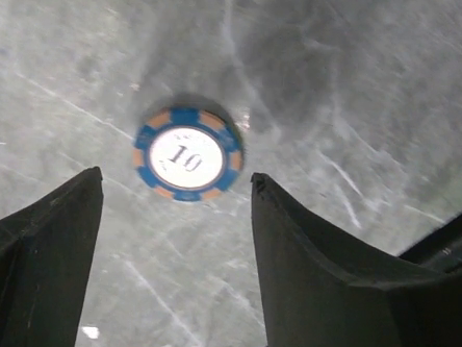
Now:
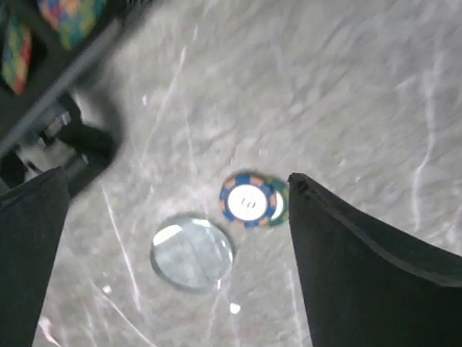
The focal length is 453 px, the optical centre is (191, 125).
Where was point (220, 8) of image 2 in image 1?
out of view
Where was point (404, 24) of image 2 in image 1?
out of view
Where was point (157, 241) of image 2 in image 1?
out of view
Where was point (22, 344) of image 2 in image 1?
on the gripper
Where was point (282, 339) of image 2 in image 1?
out of view
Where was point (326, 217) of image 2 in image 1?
on the gripper
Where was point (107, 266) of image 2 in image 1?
out of view
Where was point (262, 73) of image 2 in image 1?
out of view
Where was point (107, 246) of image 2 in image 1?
out of view
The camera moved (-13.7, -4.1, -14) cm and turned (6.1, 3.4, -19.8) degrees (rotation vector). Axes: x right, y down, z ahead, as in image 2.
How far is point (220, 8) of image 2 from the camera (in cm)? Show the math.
Match in image 1: out of view, so can't triangulate
Depth: about 28.0 cm
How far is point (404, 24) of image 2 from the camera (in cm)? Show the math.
Match in image 1: out of view, so can't triangulate
Depth: about 26.3 cm
